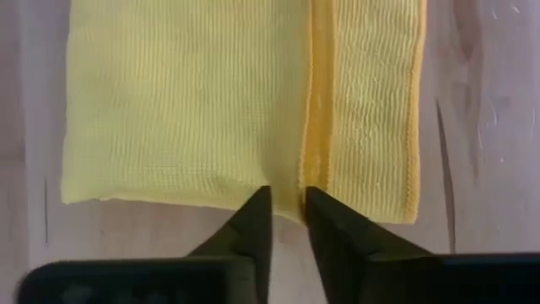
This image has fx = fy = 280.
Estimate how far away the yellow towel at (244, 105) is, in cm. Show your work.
Real size ~ 16.6 cm
Edges: (68, 99), (417, 111)
Size in the image = sqrt((417 - 68)**2 + (111 - 99)**2) = 349 px
Depth = focal length * real size / size in the image = 280 * 16.6 / 349 = 13.3 cm
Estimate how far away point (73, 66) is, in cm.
13.4
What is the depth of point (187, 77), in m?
0.129
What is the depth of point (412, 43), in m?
0.125
